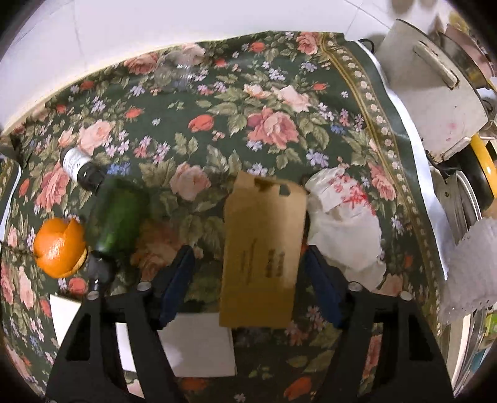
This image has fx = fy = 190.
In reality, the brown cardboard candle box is 0.038m wide.
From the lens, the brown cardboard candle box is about 0.097m away.
